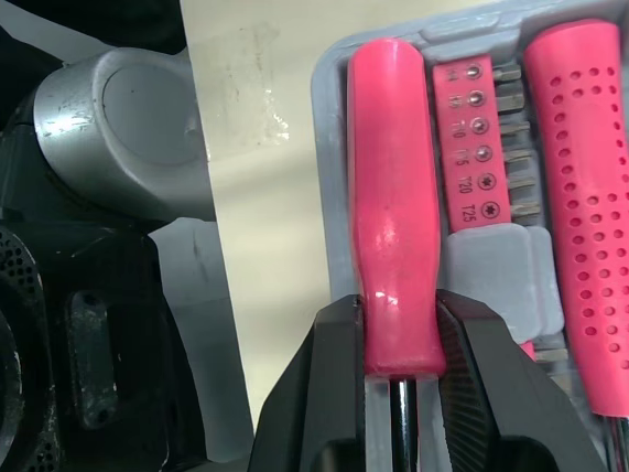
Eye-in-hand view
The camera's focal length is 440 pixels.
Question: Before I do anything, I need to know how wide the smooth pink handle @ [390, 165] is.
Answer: 2.1cm

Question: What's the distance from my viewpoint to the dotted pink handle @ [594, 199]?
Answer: 11.1cm

